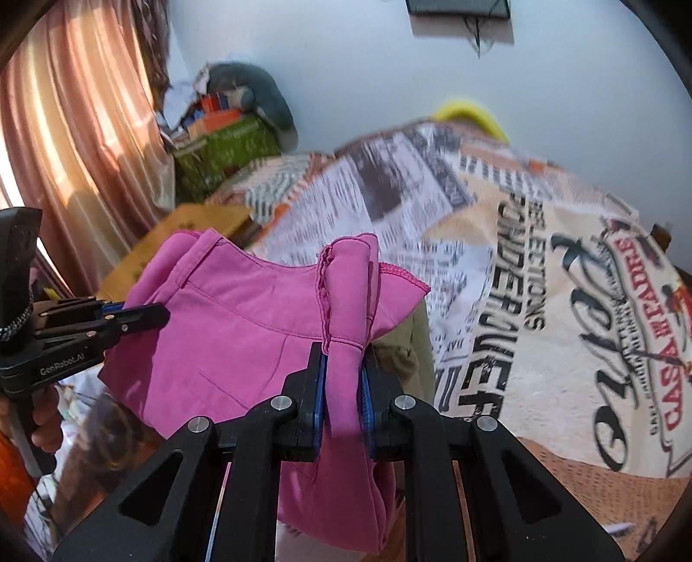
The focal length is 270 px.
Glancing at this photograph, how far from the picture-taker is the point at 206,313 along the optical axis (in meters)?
0.169

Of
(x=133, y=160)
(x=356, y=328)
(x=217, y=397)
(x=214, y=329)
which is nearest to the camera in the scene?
(x=356, y=328)

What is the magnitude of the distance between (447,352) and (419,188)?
23.3cm

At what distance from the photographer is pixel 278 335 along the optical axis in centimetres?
15.3

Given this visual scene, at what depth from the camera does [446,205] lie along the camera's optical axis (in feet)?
1.059

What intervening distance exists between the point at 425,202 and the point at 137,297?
0.349 m

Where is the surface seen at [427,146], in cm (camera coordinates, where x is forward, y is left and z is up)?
(37.4, -14.4, 22.6)

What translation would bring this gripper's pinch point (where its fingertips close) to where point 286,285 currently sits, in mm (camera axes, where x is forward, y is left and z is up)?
(50, 36, 37)

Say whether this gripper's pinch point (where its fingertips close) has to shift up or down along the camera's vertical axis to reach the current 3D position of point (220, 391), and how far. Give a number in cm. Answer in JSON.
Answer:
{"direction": "down", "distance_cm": 2.6}

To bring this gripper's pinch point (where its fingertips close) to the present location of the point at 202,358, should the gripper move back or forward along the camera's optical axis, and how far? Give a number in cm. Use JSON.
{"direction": "forward", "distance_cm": 2.2}

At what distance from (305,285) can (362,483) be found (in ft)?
0.413

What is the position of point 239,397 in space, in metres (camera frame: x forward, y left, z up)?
(0.135, 0.056, -0.063)

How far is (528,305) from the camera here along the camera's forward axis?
215 mm

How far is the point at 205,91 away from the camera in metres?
1.017

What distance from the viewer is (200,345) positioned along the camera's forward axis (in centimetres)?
15.6

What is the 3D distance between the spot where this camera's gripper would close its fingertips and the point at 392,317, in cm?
3.6

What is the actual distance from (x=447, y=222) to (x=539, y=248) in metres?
0.128

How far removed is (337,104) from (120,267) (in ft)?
3.814

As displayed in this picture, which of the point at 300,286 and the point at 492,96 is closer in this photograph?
the point at 300,286

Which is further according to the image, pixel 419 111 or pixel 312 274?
pixel 419 111

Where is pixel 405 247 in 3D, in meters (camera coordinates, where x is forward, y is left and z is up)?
(0.342, -0.088, 0.051)

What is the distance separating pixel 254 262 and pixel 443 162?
31.6cm

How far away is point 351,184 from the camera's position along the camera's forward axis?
415 mm

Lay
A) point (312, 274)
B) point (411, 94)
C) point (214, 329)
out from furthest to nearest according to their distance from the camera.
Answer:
point (411, 94) > point (312, 274) > point (214, 329)

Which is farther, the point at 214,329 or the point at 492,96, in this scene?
the point at 492,96

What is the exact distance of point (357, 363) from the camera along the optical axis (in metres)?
0.100

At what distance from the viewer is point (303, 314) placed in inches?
6.29
